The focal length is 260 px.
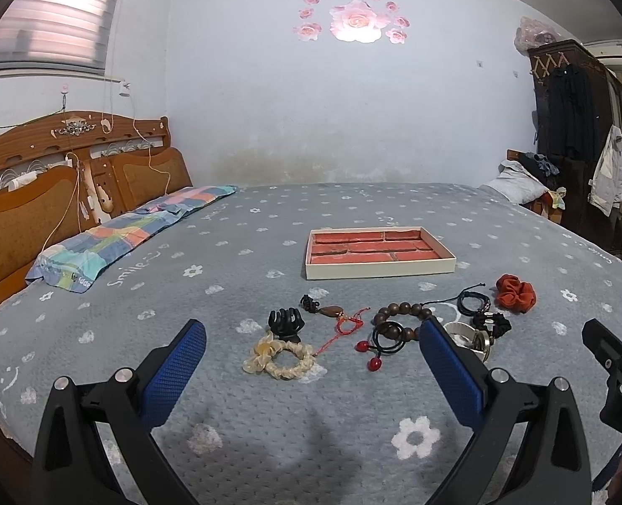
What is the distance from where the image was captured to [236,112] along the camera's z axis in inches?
62.50

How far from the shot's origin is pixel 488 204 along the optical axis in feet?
3.669

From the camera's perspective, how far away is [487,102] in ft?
4.650

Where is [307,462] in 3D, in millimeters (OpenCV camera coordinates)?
(-4, 192, 179)

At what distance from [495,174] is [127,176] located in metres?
2.553

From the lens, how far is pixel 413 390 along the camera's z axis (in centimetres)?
24.7

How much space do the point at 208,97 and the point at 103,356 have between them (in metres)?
1.847

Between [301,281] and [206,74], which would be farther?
[206,74]

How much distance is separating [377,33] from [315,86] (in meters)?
0.644

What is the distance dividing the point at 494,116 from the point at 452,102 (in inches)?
16.24

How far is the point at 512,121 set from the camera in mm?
1444

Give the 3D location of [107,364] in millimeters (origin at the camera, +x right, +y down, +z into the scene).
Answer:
(-310, 172, 275)

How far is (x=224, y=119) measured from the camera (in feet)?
5.273

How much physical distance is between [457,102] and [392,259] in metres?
1.676

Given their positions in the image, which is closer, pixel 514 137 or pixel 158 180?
pixel 158 180

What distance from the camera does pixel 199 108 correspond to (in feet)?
5.143

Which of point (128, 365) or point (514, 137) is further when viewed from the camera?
point (514, 137)

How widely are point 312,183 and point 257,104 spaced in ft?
2.278

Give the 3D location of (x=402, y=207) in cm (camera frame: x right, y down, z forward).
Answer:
(39.6, -19.4, 106.8)

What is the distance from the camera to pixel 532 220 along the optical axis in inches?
33.65

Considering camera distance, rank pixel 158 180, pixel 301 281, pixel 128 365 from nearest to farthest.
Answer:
1. pixel 128 365
2. pixel 301 281
3. pixel 158 180

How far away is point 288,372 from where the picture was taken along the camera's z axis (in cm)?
27.9

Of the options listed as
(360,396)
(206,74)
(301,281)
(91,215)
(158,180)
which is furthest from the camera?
(206,74)
